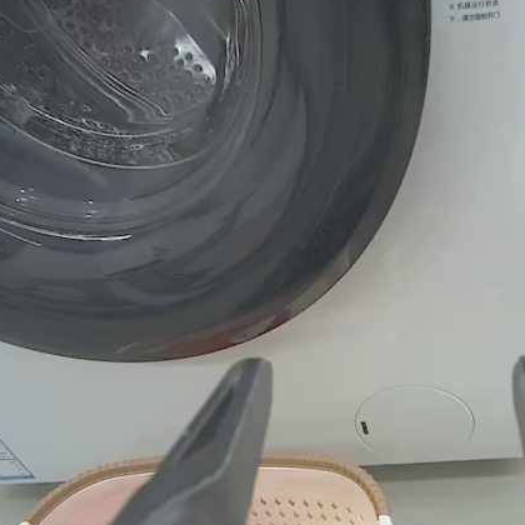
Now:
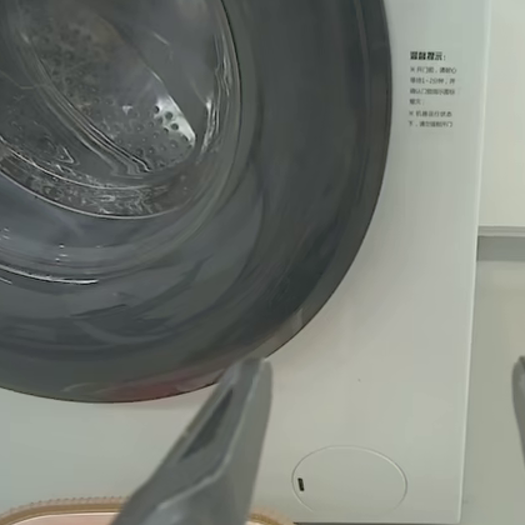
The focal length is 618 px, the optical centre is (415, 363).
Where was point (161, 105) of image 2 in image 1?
[181, 46]
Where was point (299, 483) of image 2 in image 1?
[362, 426]
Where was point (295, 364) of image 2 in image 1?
[344, 305]
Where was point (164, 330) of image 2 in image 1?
[207, 281]
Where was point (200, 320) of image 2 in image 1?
[243, 267]
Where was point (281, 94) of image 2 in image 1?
[304, 1]
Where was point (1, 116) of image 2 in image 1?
[13, 68]
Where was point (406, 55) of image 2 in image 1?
out of view
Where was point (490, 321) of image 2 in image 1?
out of view
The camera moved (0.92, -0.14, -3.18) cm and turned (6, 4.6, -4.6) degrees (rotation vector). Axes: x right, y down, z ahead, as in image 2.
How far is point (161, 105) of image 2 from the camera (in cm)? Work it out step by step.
In image 1: (181, 46)
Lens distortion: small
With the camera's turn undone = (181, 46) rotated by (-6, -4.6, 4.6) degrees = (159, 96)
Disparity in y = 96 - 105 = -9 px, too small to triangulate
Depth by eye ~ 45.0 cm
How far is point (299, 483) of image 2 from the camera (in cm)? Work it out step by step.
In image 1: (362, 426)
Lens distortion: small
With the camera's turn undone = (362, 426) rotated by (-6, -4.6, 4.6) degrees = (303, 487)
Disparity in x = 303 - 299 = 4 px, too small to triangulate
Depth by eye ~ 59.1 cm
